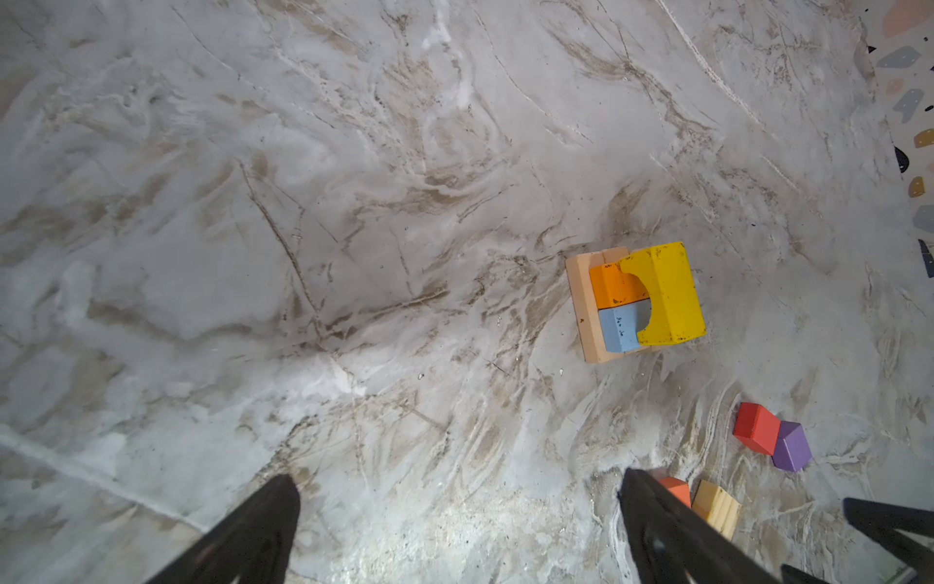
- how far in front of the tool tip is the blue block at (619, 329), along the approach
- I'd say 13.2 cm.
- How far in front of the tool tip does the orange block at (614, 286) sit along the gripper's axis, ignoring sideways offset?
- 14.7 cm forward.
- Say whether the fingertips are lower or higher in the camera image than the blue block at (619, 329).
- The fingertips are lower in the camera image.
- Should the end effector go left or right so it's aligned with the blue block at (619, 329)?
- My answer: right.
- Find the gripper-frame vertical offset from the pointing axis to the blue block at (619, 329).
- The gripper should go 2.6 cm down.
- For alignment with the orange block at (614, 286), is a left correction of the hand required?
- no
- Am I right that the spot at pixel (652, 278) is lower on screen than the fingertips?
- No.
